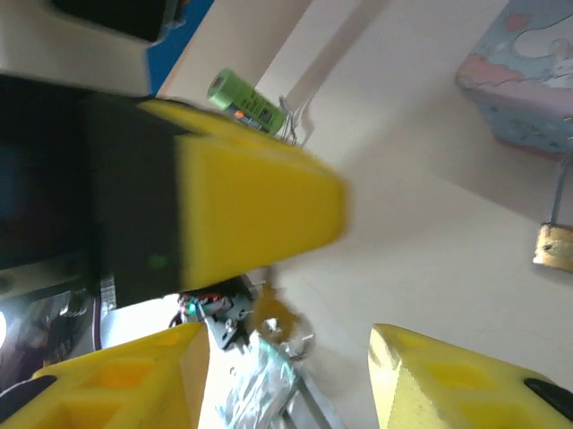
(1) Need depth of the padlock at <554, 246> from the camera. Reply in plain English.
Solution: About 0.208 m from the camera.
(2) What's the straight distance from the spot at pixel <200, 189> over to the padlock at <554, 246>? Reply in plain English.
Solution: Around 0.225 m.
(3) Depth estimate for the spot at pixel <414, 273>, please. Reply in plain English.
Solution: Depth: 0.283 m.
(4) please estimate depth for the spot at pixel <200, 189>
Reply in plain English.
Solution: It's 0.074 m away.
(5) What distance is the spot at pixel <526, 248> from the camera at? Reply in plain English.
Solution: Close to 0.233 m.
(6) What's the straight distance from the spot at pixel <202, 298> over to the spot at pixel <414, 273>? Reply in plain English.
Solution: I get 0.272 m.
